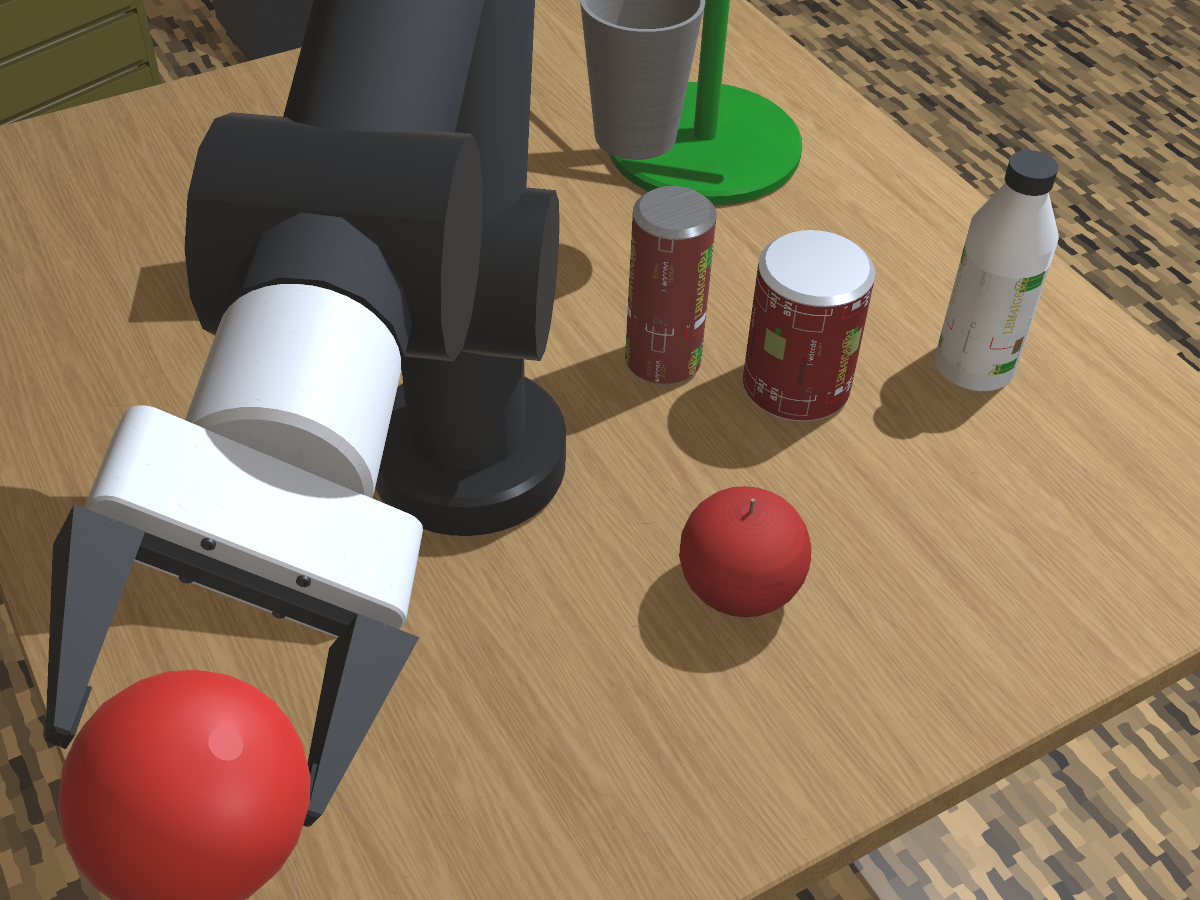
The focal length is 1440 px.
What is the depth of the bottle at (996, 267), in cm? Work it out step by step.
Real size ≈ 5.5 cm
Opposite edges: (961, 256), (1043, 282)
Apparent size = √((1043 - 961)² + (282 - 256)²) = 86 px
Depth = focal length · real size / apparent size = 1440 · 5.5 / 86 = 92.1 cm
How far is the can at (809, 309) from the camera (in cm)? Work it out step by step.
Real size ≈ 12.5 cm
Opposite edges: (791, 419), (822, 231)
Apparent size = √((822 - 791)² + (419 - 231)²) = 191 px
Depth = focal length · real size / apparent size = 1440 · 12.5 / 191 = 94.2 cm
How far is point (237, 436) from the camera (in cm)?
50.1
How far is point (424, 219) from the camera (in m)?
0.564
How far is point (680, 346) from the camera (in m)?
0.962
